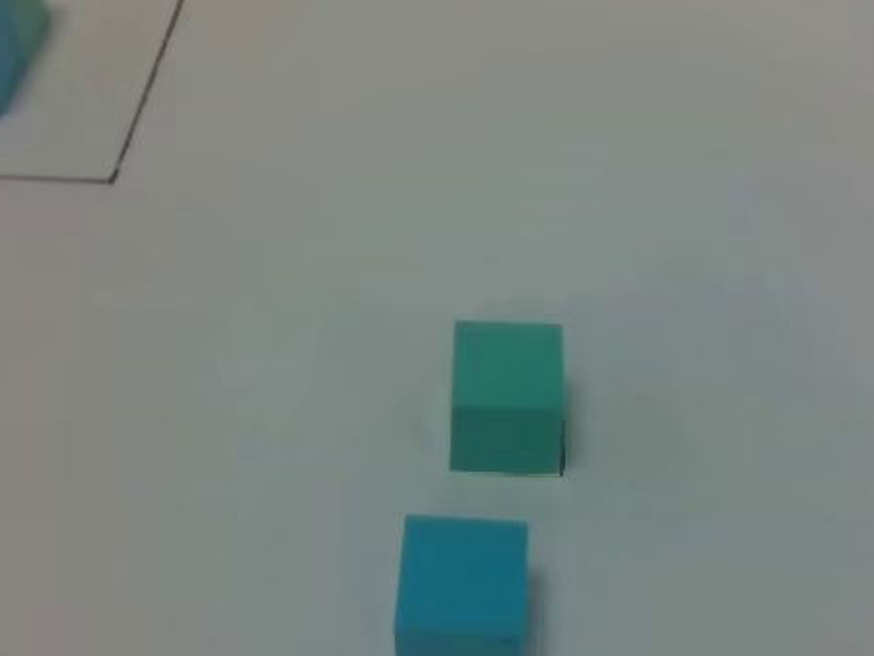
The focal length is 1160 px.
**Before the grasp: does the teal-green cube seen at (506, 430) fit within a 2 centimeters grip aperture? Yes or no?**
no

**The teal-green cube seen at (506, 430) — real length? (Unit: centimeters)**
5.6 centimeters

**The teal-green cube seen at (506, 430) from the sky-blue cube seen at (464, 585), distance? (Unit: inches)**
3.0 inches

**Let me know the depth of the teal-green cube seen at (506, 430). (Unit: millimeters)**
421 millimeters

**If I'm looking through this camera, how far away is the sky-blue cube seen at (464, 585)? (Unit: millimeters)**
367 millimeters

